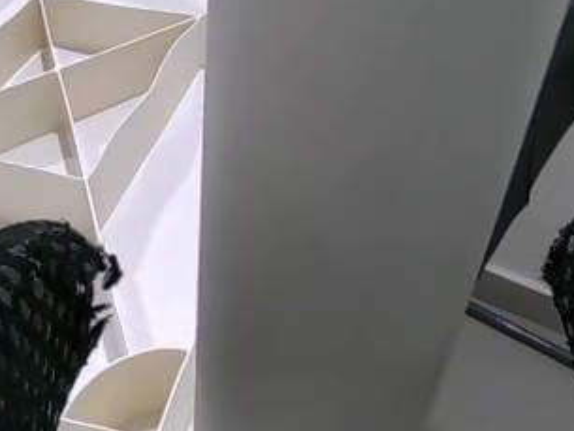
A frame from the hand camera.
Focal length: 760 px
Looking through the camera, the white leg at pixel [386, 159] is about 80 millimetres away.
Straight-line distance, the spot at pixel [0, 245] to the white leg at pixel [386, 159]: 45 millimetres.
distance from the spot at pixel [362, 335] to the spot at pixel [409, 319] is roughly 6 millimetres
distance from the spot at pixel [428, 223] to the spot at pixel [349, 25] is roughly 25 millimetres
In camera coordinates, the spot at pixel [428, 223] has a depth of 85 millimetres.
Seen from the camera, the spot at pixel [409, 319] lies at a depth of 93 millimetres.
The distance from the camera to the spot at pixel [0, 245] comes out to 86 millimetres.
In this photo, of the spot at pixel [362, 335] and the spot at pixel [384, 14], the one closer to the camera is the spot at pixel [384, 14].
